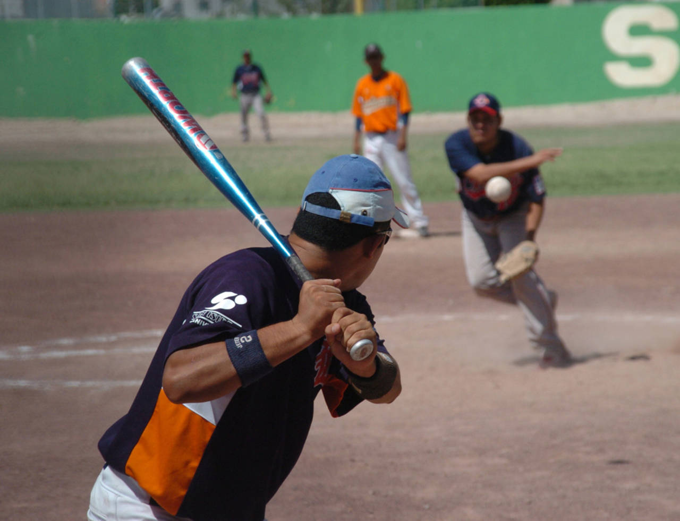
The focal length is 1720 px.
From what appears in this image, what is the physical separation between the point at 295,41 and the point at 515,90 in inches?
291

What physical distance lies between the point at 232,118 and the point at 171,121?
1981 inches

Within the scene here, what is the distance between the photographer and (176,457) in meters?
4.25

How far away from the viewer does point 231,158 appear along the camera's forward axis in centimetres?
3878

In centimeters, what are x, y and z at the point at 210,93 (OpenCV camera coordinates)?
(-416, -538, 5512)

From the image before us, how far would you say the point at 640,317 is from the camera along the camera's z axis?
14672 millimetres

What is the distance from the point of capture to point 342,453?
374 inches

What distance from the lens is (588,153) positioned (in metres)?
37.3

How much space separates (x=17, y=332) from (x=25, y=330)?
19 cm

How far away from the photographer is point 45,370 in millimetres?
12273

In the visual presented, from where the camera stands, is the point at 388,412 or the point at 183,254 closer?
the point at 388,412

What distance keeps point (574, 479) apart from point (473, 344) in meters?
4.83

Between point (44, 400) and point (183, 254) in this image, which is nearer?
point (44, 400)

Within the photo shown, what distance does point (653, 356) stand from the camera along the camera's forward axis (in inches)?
495

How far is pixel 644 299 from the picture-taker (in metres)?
15.8

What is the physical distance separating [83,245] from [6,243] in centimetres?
94

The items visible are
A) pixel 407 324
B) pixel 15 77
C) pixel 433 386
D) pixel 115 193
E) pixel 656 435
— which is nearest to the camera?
pixel 656 435

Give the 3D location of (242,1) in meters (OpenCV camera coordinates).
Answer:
(-3.39, -8.99, 59.62)

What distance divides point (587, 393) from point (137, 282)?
24.1 feet

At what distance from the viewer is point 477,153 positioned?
12.4 meters

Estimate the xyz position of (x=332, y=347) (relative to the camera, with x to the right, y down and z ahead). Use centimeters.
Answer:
(-2, 22, 430)

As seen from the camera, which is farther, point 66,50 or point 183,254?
point 66,50

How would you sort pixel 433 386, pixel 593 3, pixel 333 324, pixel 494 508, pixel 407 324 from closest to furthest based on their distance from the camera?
pixel 333 324 < pixel 494 508 < pixel 433 386 < pixel 407 324 < pixel 593 3
